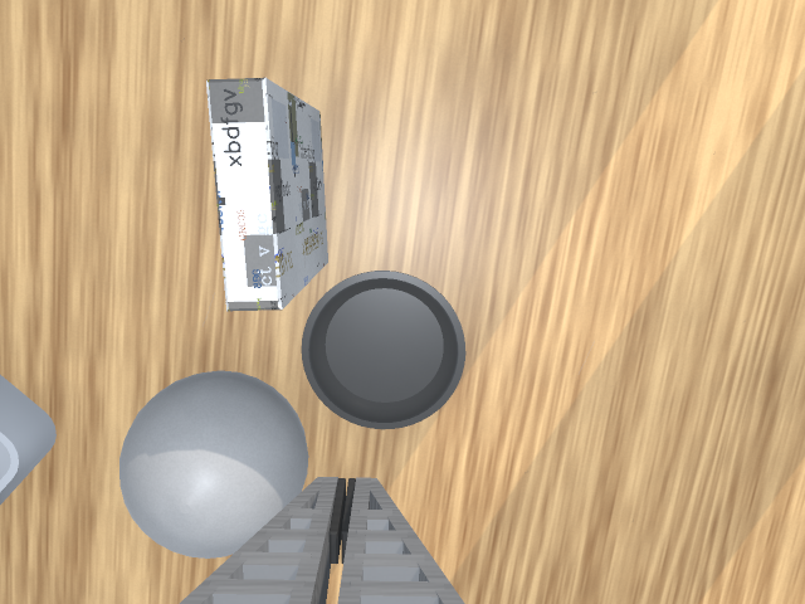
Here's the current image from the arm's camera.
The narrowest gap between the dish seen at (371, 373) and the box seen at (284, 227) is 8 mm.
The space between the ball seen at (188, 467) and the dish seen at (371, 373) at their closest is 11 mm.
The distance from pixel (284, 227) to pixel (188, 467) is 87 mm.
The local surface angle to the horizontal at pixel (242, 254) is 0 deg.
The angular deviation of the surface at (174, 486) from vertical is 79 deg.
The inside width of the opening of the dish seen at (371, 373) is 59 mm.
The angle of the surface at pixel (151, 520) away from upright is 64 deg.
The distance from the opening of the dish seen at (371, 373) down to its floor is 8 mm.
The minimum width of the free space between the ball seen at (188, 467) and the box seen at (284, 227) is 40 mm.
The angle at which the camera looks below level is 78 deg.
